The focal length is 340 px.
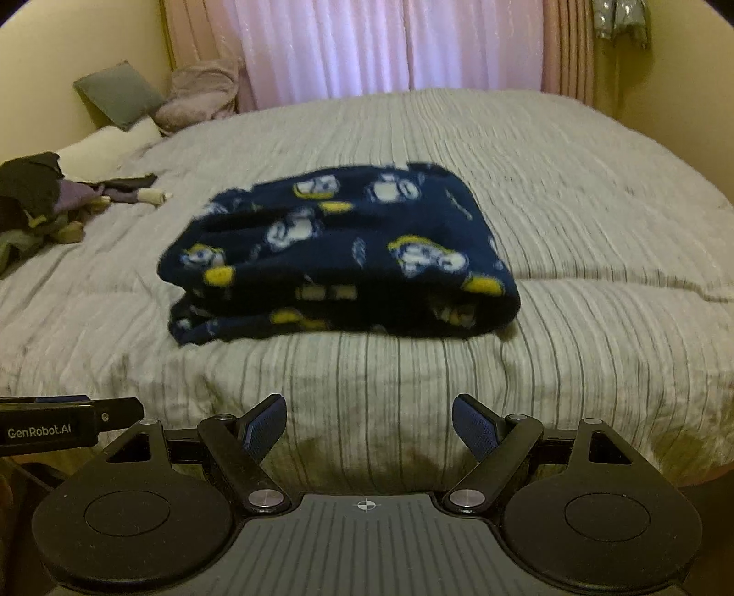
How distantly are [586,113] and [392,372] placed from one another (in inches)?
49.04

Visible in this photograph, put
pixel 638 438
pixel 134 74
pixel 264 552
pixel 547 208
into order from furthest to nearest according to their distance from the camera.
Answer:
pixel 134 74
pixel 547 208
pixel 638 438
pixel 264 552

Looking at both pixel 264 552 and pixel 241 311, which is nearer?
pixel 264 552

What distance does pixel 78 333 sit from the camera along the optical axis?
317 millimetres

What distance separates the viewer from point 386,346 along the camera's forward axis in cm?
23.8

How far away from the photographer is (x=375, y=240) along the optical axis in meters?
0.258

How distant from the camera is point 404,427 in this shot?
8.60 inches

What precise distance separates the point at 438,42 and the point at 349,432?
1901 mm

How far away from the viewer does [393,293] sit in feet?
0.775

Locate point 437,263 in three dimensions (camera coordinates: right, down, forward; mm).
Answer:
(52, -40, 231)

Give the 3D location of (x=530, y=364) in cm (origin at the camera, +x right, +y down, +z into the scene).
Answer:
(11.4, 2.8, 21.4)

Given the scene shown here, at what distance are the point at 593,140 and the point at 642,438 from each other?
792 millimetres

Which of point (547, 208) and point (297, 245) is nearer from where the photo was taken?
point (297, 245)

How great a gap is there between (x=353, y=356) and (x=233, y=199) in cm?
23.4

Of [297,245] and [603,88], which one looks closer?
[297,245]

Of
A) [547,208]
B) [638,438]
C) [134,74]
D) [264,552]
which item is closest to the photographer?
[264,552]

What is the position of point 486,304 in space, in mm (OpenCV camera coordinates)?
(87, -13, 229)

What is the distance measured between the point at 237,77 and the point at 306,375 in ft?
6.669

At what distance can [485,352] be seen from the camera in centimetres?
22.8

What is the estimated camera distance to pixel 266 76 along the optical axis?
1.529 meters

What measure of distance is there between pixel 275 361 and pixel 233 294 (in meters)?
0.065

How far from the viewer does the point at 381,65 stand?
56.76 inches

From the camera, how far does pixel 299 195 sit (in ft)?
1.089
